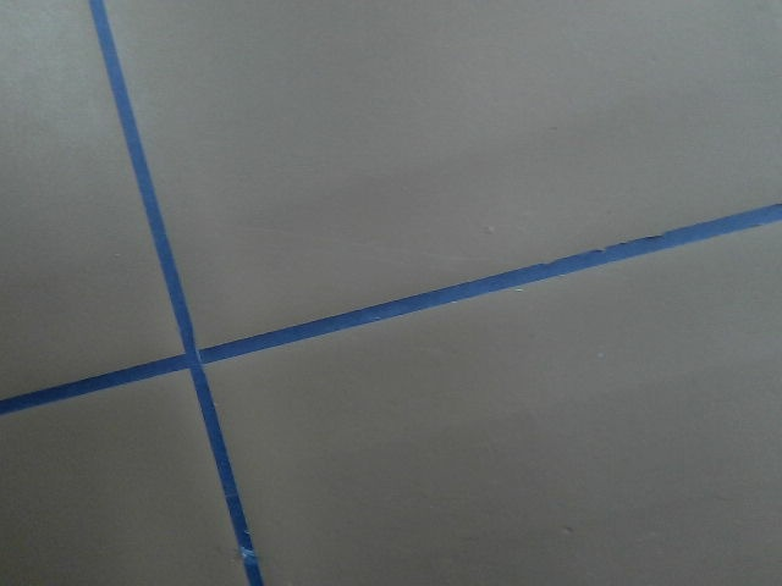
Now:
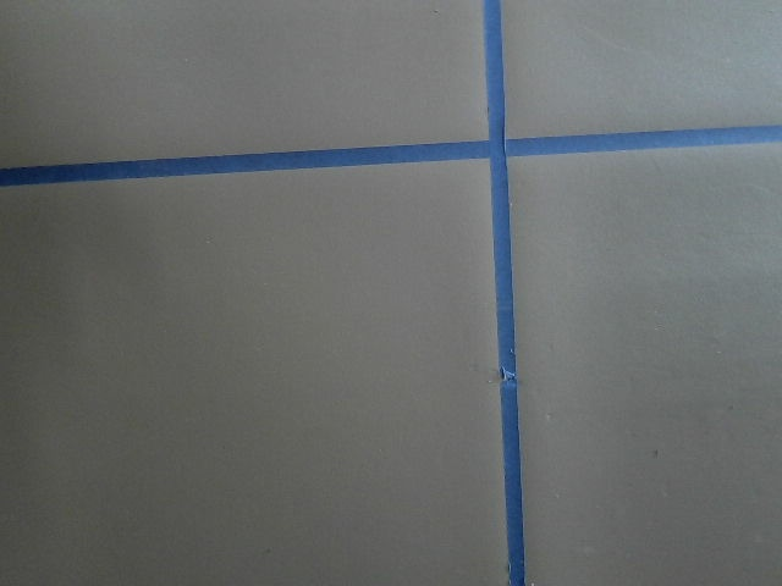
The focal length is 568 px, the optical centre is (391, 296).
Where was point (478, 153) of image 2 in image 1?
[178, 366]
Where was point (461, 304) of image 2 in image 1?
[194, 497]
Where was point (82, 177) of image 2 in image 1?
out of view
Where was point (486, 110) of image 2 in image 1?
[178, 329]
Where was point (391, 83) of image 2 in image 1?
[97, 322]
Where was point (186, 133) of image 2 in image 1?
out of view
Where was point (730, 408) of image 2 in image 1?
[454, 556]
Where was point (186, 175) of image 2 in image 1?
out of view
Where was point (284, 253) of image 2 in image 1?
[46, 476]
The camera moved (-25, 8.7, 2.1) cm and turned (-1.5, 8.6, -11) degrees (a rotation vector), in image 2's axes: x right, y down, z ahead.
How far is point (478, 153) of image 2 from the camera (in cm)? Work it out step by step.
Same point in image 1: (178, 366)
Lens distortion: small
With the camera's turn undone = (178, 366) rotated by (1.5, -8.6, 11) degrees = (66, 302)
Shift in x = 66 - 478 = -412 px
Pixels from centre = 66 - 391 = -325 px
Depth = (focal length * move right - pixels from centre * move ahead) / shift = (568 * (-25) - (-325) * 2.1) / (-412) = (-14200 - (-682.5)) / (-412) = -13517.5 / (-412) = 32.8 cm
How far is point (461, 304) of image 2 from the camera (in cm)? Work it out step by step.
Same point in image 1: (194, 497)
Lens distortion: small
With the camera's turn undone = (194, 497) rotated by (1.5, -8.6, 11) degrees = (58, 442)
Shift in x = 58 - 461 = -403 px
Pixels from centre = 58 - 391 = -333 px
Depth = (focal length * move right - pixels from centre * move ahead) / shift = (568 * (-25) - (-333) * 2.1) / (-403) = (-14200 - (-699.3)) / (-403) = -13500.7 / (-403) = 33.5 cm
